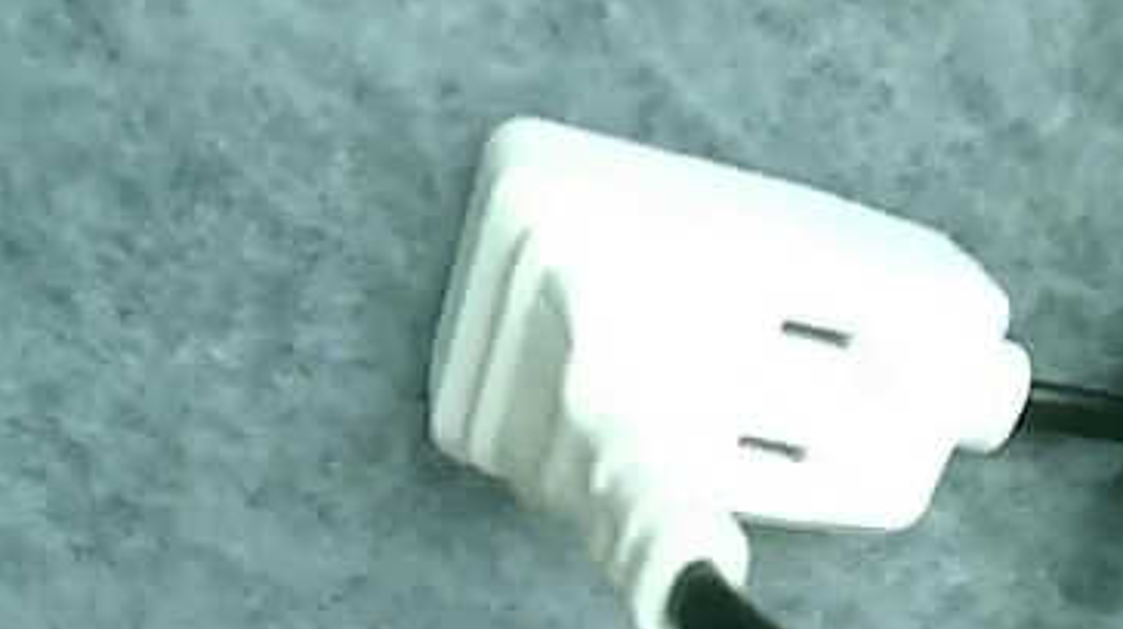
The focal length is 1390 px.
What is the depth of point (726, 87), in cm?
13.3
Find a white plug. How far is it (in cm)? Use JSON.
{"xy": [686, 343], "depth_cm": 12.3}
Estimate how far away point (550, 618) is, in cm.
15.6
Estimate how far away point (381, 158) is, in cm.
13.5
